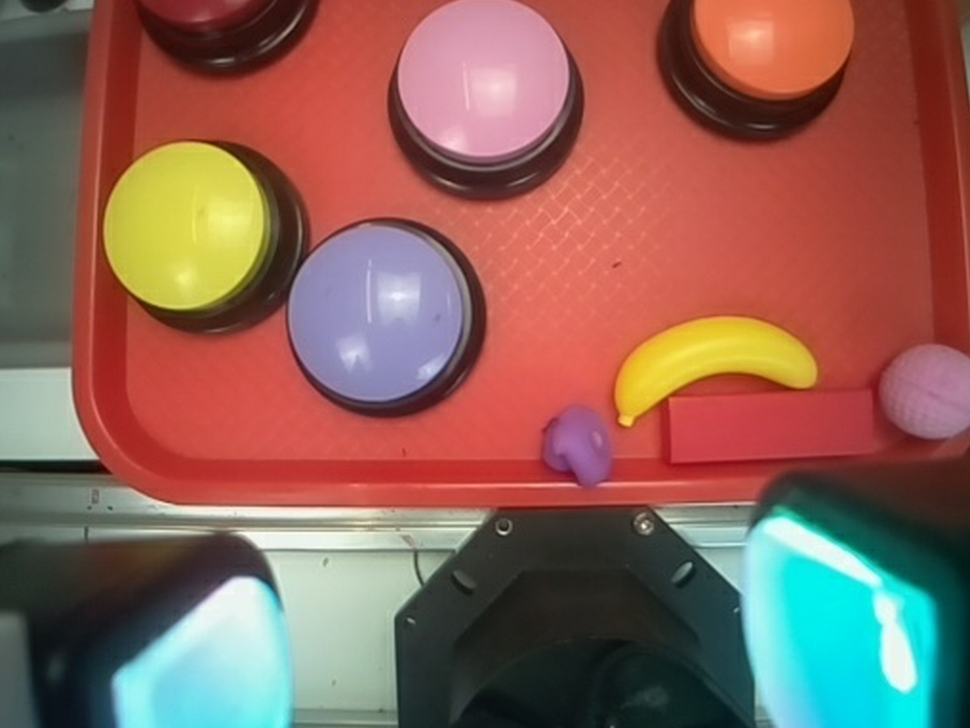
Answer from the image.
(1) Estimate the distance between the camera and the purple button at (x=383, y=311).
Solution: 23.9 cm
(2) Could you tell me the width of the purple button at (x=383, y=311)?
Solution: 7.5 cm
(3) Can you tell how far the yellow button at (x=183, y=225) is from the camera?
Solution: 24.1 cm
